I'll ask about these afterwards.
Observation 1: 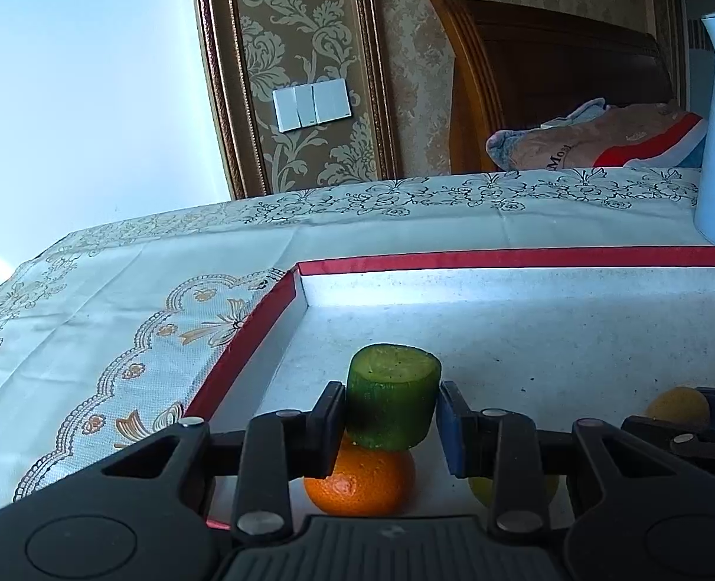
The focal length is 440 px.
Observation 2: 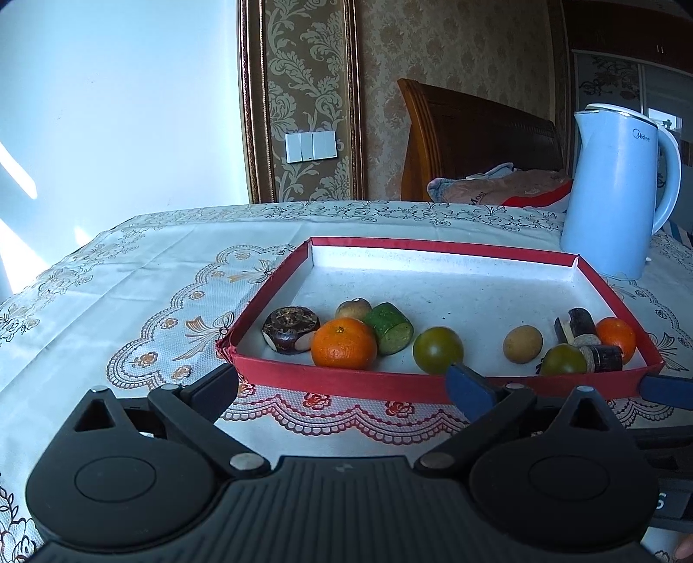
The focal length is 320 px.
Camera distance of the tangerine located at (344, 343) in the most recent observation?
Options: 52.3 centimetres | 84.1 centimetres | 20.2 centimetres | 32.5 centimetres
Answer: 20.2 centimetres
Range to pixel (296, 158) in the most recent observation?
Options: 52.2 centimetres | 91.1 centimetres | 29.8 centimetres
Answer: 91.1 centimetres
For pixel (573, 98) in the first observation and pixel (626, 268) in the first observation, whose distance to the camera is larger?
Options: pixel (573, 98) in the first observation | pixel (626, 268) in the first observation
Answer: pixel (573, 98) in the first observation
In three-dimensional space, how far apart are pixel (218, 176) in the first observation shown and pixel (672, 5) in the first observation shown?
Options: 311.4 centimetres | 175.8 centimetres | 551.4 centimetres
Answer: 311.4 centimetres
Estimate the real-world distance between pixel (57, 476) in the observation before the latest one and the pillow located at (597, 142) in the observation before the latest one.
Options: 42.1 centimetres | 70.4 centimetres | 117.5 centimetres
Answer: 117.5 centimetres
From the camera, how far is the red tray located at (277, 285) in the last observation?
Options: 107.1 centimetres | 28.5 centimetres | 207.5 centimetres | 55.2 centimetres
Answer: 28.5 centimetres
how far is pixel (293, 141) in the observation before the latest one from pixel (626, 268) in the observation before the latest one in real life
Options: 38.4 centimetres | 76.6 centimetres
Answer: 76.6 centimetres
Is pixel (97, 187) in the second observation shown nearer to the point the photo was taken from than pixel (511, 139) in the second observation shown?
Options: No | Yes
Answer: Yes
